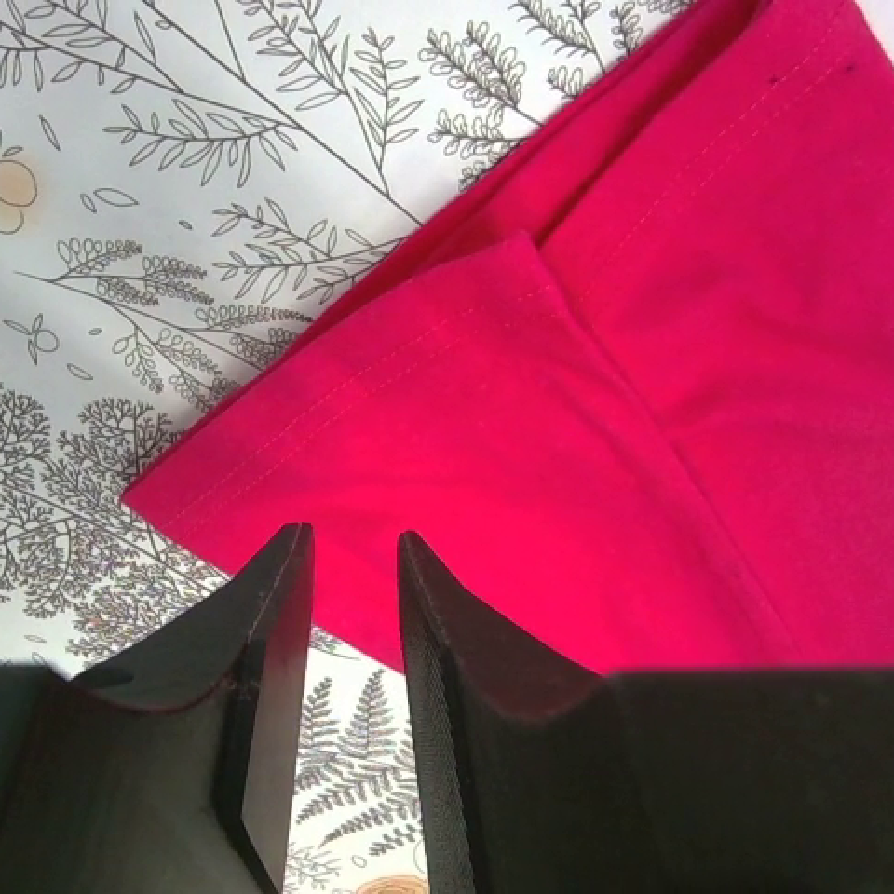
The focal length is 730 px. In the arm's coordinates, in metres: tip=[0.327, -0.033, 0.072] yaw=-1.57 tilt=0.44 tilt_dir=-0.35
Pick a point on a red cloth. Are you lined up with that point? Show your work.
Red cloth: at (654, 382)
Going straight down, the gripper lands at: (324, 446)
Offset right in the image ≈ 0.089 m
Offset up in the image ≈ 0.013 m
Image right, in the arm's axes = (cos(yaw), sin(yaw)) = (cos(-1.57), sin(-1.57)) = (0.001, -1.000)
Image up, in the arm's axes = (-sin(yaw), cos(yaw)) = (1.000, 0.001)
Move = offset right × image right + offset up × image up = 0.089 × (0.001, -1.000) + 0.013 × (1.000, 0.001) = (0.013, -0.089) m
New position = tip + move = (0.327, -0.033) + (0.013, -0.089) = (0.340, -0.122) m
Distance to move = √(0.013² + (-0.089)²) = 0.090 m
Lined up (within 0.02 m)? 0.090 ≥ 0.02, so no
